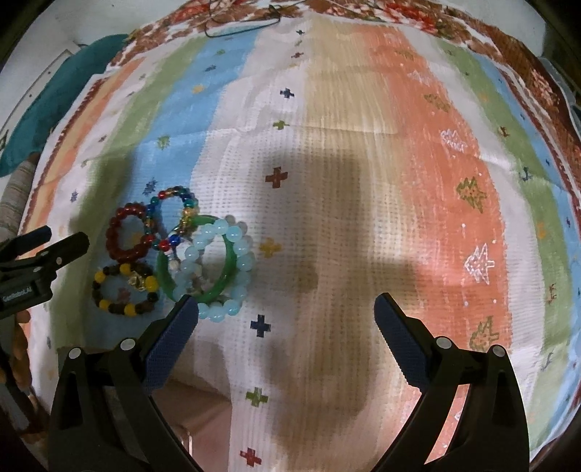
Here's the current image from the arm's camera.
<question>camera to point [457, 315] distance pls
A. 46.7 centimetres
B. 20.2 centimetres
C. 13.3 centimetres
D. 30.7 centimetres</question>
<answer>C</answer>
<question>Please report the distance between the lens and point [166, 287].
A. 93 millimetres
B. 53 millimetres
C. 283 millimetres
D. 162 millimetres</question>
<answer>D</answer>
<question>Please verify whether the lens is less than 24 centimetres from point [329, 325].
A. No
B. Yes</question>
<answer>B</answer>
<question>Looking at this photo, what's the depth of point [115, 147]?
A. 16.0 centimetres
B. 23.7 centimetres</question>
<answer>B</answer>
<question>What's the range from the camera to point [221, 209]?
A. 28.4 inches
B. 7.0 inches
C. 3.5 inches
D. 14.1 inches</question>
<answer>B</answer>
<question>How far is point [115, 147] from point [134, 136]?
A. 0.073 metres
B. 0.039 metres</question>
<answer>B</answer>
